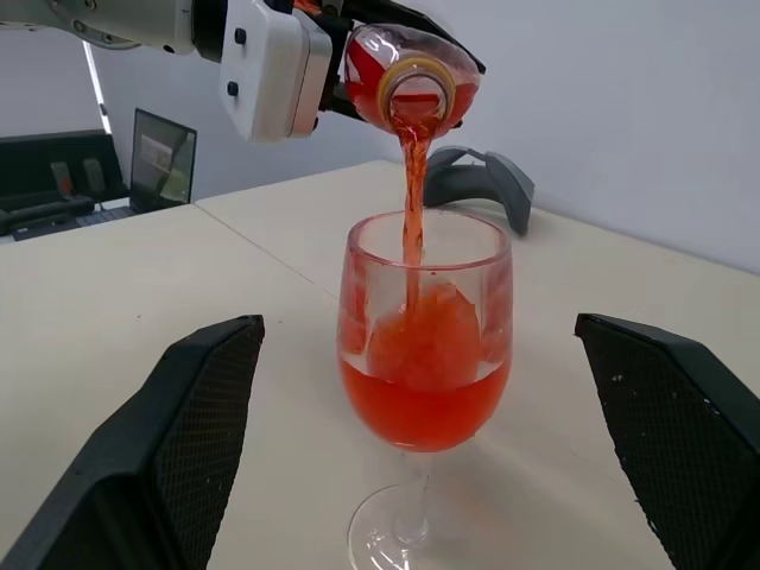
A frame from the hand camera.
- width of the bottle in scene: 5.5 centimeters
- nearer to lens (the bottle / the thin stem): The bottle
